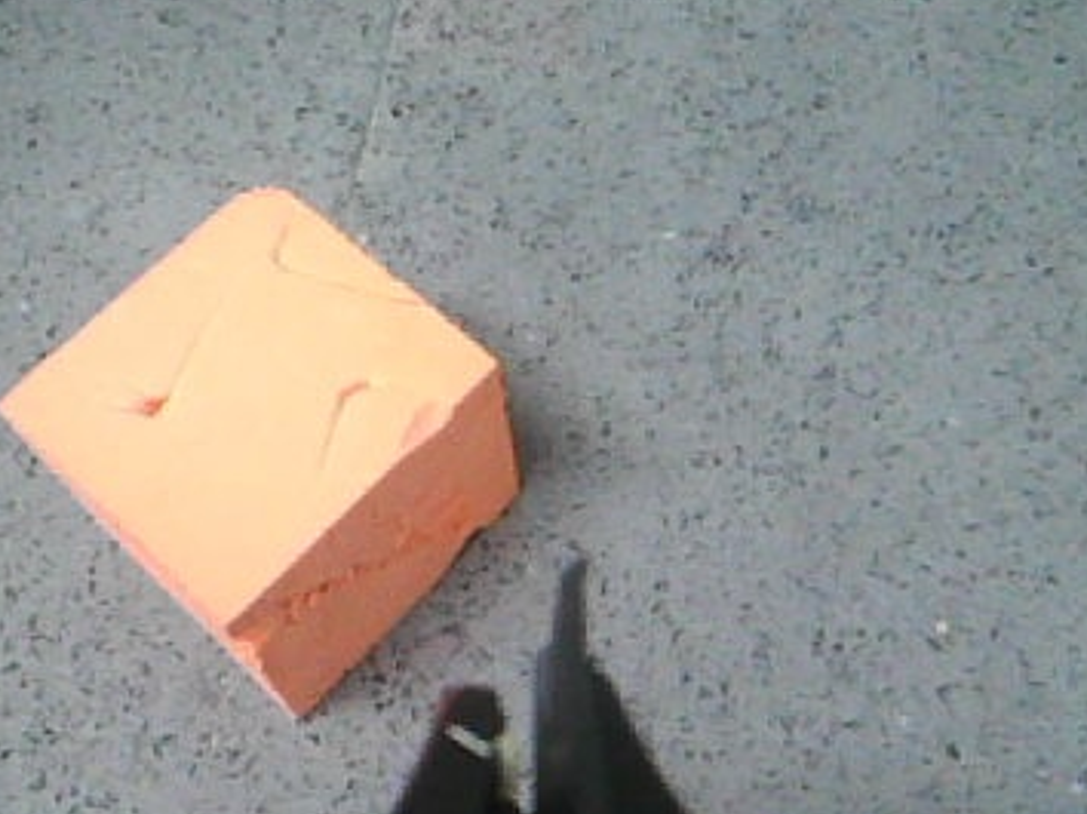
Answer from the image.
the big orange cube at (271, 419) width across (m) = 0.079
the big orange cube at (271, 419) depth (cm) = 25.1
